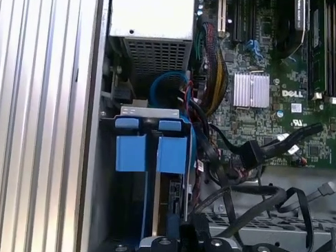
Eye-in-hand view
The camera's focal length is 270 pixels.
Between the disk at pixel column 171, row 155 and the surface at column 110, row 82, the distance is 8.0 centimetres.
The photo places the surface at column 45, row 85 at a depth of 36.8 centimetres.
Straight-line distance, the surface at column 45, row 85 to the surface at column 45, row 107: 3.1 centimetres.
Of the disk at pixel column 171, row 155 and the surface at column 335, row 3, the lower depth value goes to the disk at pixel column 171, row 155.
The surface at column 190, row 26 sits 20.6 centimetres from the camera.
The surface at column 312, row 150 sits 33.7 centimetres from the camera.
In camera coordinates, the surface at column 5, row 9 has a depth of 38.5 centimetres.
